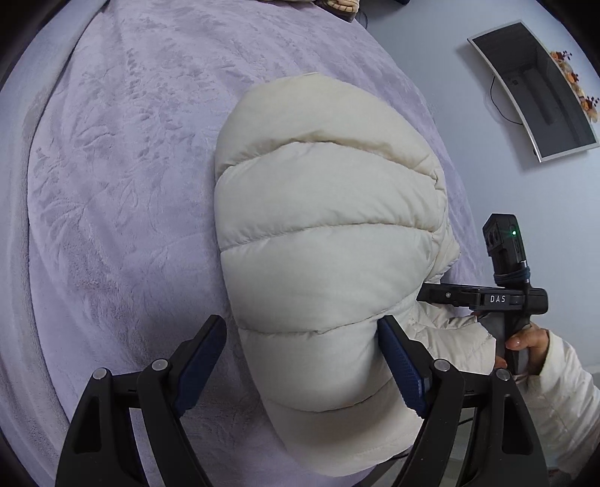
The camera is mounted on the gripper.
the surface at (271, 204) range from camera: 97 mm.
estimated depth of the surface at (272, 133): 101 mm.
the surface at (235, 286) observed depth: 110 mm.
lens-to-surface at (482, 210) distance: 866 mm.
